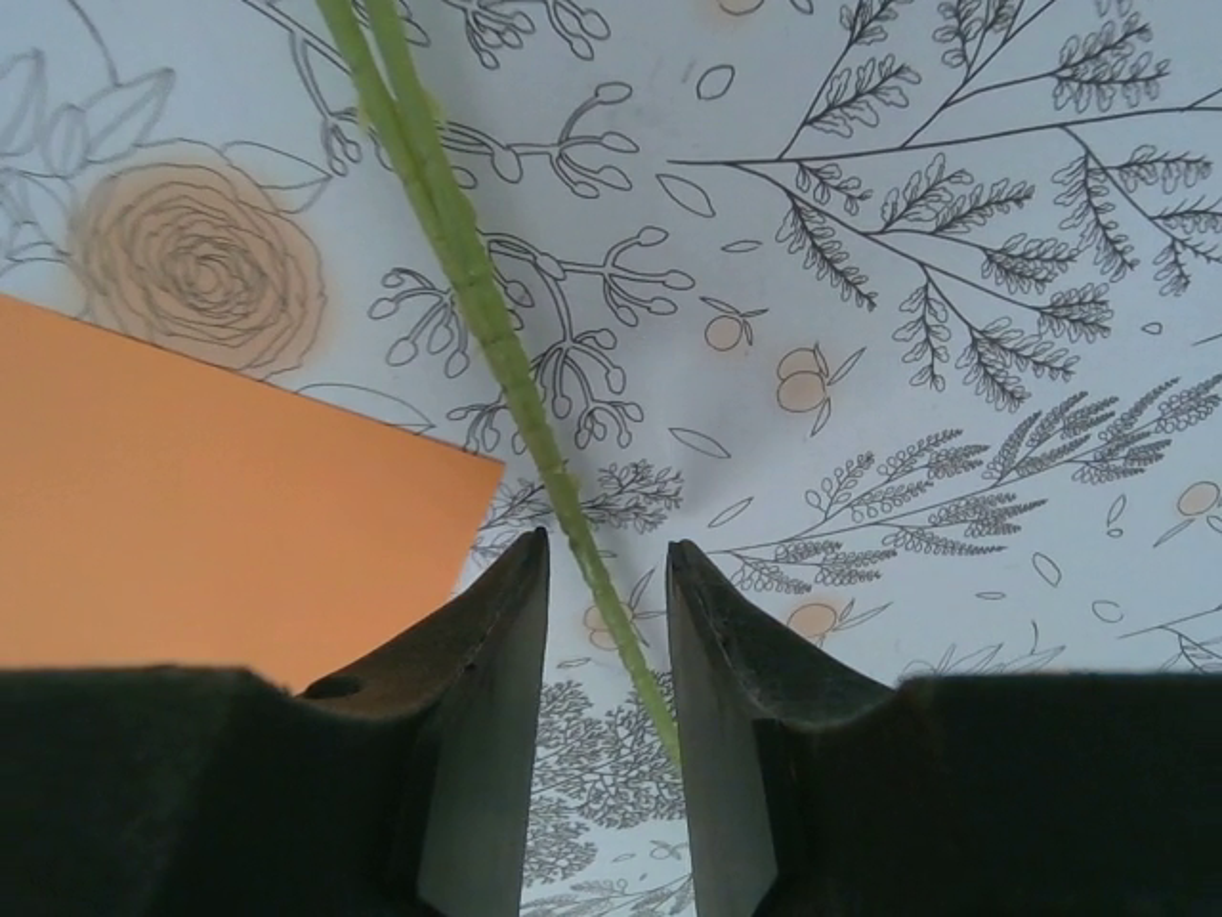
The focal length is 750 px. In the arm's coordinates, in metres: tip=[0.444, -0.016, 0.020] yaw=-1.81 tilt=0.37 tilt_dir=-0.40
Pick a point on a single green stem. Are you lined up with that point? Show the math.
Single green stem: at (468, 289)
Spot straight below the gripper: (604, 527)
Error right in the picture ≈ -0.023 m
Error up in the picture ≈ 0.051 m
Picture right, in the arm's axes = (cos(yaw), sin(yaw)) = (cos(-1.81), sin(-1.81)) = (-0.237, -0.972)
Picture up, in the arm's axes = (-sin(yaw), cos(yaw)) = (0.972, -0.237)
Move = error right × picture right + error up × picture up = -0.023 × (-0.237, -0.972) + 0.051 × (0.972, -0.237) = (0.055, 0.010) m
Goal = tip + move = (0.444, -0.016) + (0.055, 0.010) = (0.499, -0.006) m
Length of the move = √(0.055² + 0.010²) = 0.056 m
Lined up (within 0.02 m)? 0.056 ≥ 0.02, so no
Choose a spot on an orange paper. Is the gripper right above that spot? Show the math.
Orange paper: at (172, 535)
Spot straight below the gripper: (604, 527)
Error right in the picture ≈ -0.086 m
Error up in the picture ≈ 0.003 m
Picture right, in the arm's axes = (cos(yaw), sin(yaw)) = (cos(-1.81), sin(-1.81)) = (-0.237, -0.972)
Picture up, in the arm's axes = (-sin(yaw), cos(yaw)) = (0.972, -0.237)
Move = error right × picture right + error up × picture up = -0.086 × (-0.237, -0.972) + 0.003 × (0.972, -0.237) = (0.023, 0.083) m
Goal = tip + move = (0.444, -0.016) + (0.023, 0.083) = (0.467, 0.067) m
Length of the move = √(0.023² + 0.083²) = 0.086 m
Lined up (within 0.02 m)? 0.086 ≥ 0.02, so no
